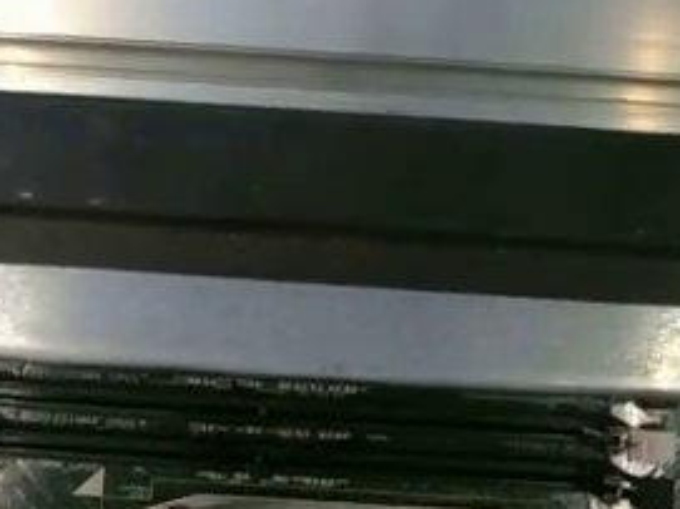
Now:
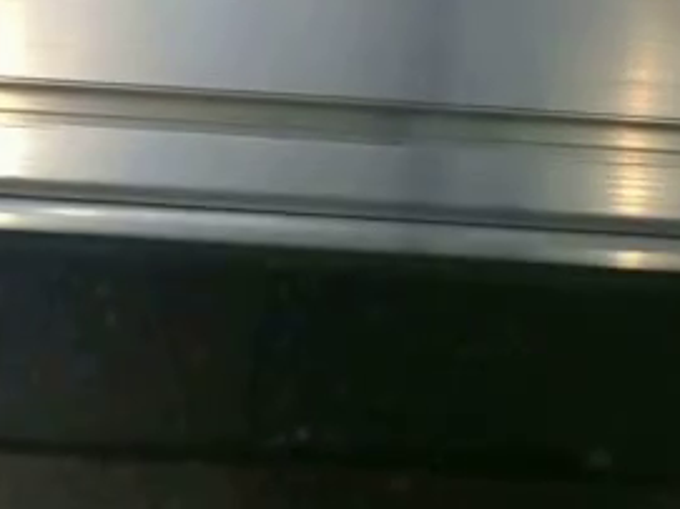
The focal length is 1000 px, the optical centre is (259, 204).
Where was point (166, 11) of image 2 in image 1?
out of view
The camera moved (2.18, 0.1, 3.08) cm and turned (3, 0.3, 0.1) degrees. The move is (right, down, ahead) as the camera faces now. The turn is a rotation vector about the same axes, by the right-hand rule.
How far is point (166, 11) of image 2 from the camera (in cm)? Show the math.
In image 1: out of view, so can't triangulate
Estimated depth ≈ 22.1 cm
